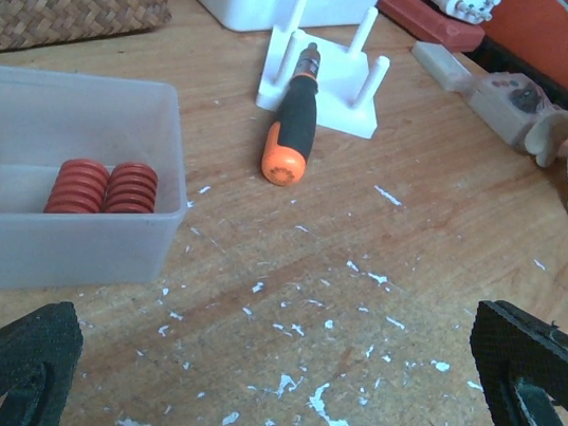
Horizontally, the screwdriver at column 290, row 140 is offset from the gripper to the right.
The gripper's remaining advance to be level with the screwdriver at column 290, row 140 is 22.5 centimetres.
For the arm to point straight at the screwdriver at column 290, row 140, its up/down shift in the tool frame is 3.9 centimetres down.
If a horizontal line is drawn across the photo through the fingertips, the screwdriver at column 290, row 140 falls above it.
